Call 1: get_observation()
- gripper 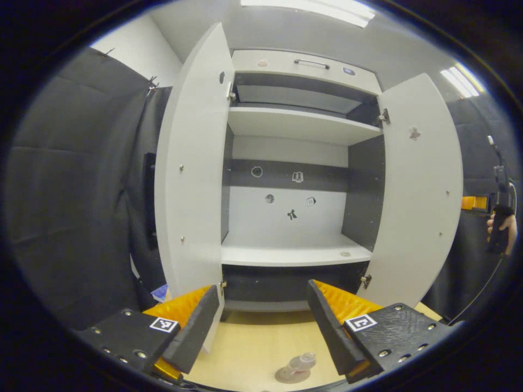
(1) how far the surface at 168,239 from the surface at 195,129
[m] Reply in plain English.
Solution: Around 0.18m.
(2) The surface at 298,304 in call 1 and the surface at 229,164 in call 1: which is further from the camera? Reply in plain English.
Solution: The surface at 229,164 in call 1 is further away.
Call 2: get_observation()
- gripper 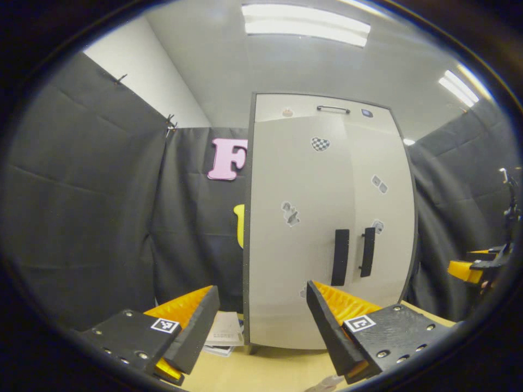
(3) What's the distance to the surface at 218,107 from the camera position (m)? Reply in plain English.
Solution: I'd estimate 2.26m.
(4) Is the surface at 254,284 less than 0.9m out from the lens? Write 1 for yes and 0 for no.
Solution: 1
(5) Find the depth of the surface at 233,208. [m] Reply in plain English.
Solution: 1.01m, roughly.
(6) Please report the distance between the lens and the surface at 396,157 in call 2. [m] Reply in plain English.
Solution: 0.43m or so.
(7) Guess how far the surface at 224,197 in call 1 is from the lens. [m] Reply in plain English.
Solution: 0.57m or so.
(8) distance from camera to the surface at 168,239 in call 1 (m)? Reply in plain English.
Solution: Estimated at 0.17m.
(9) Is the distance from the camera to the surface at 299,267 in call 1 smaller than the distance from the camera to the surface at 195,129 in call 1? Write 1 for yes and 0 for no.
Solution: 0
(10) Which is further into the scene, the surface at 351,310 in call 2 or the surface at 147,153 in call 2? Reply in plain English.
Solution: The more distant is the surface at 147,153 in call 2.
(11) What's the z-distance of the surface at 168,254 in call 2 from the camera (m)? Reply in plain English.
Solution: That's 0.85m.
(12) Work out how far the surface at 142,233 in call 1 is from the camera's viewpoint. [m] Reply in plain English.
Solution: It's roughly 0.80m from the lens.
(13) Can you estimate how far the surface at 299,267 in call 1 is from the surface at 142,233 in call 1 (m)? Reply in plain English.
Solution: Around 0.87m, point to point.
